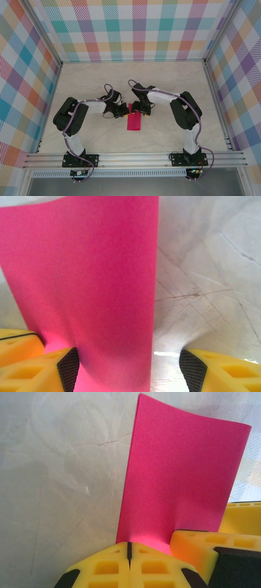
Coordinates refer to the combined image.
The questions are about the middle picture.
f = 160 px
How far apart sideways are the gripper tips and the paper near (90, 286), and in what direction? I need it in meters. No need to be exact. left: 0.02 m
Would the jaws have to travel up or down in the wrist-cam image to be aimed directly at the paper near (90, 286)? up
